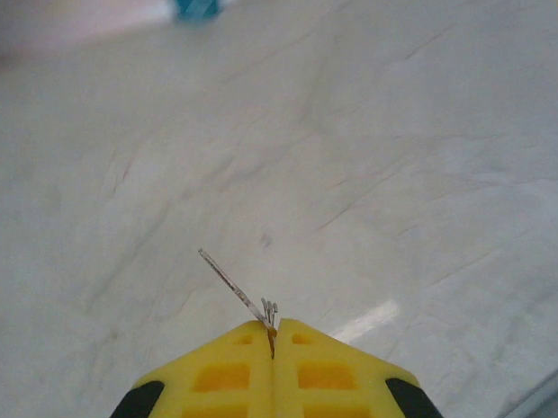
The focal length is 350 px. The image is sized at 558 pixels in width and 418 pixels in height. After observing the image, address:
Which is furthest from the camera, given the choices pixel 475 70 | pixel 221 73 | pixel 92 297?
pixel 475 70

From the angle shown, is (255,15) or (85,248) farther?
(255,15)

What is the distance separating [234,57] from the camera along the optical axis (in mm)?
199

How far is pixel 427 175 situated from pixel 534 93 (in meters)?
0.120

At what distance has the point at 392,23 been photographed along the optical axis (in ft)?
0.769

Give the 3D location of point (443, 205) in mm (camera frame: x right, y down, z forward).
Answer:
(106, -2, 230)

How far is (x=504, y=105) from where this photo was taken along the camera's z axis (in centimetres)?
25.5

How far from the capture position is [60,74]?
0.172 meters

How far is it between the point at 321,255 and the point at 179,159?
9.4 centimetres

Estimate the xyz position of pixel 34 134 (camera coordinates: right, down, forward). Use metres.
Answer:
(-0.118, -0.036, 0.165)

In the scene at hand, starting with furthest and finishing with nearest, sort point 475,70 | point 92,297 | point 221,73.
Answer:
point 475,70, point 221,73, point 92,297

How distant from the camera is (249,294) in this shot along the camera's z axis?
18.8 centimetres

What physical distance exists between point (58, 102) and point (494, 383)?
301 mm

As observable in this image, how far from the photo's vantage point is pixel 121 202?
174 millimetres

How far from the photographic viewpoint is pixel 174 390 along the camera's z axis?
0.061 m

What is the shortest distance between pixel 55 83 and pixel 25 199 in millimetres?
59

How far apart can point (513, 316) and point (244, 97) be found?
0.737 feet

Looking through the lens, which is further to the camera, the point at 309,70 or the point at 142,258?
the point at 309,70

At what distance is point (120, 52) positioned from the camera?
7.14 inches

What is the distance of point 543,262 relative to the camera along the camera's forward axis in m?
0.249

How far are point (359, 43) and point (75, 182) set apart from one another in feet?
0.609

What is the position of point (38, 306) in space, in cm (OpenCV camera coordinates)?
(-11.1, 4.5, 15.8)

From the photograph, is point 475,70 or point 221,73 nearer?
point 221,73
